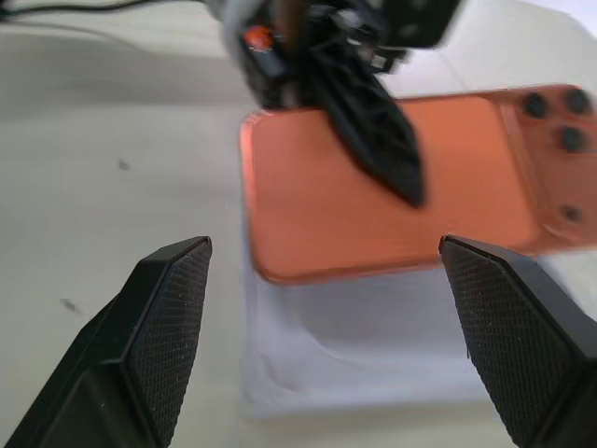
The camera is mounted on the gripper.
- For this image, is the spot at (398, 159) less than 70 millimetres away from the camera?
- No
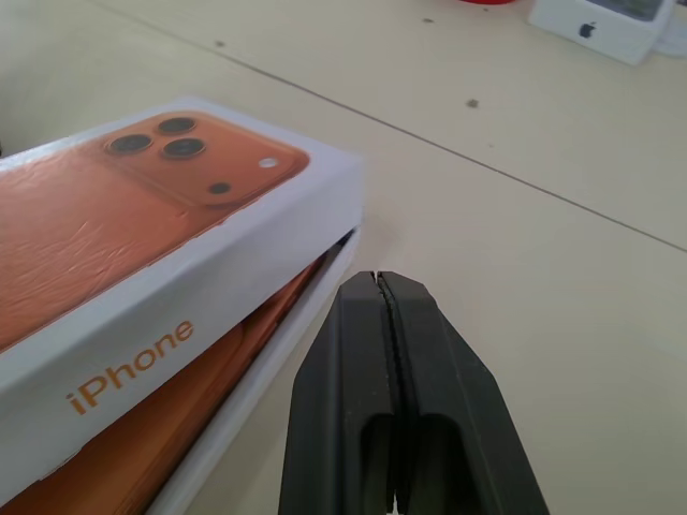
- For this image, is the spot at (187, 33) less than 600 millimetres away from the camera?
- Yes
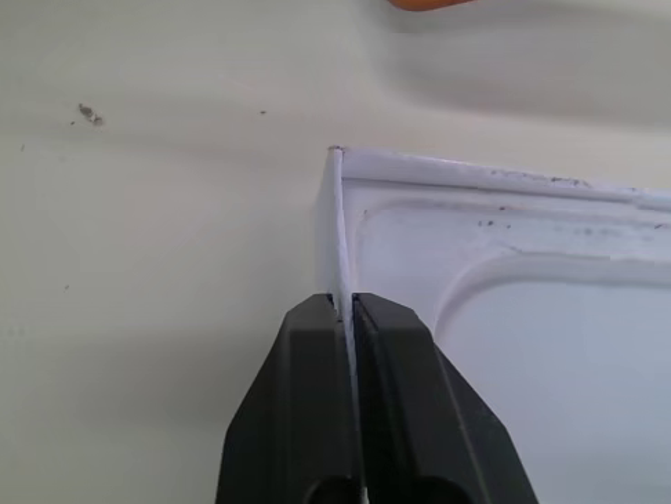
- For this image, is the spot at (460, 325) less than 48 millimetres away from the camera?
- No
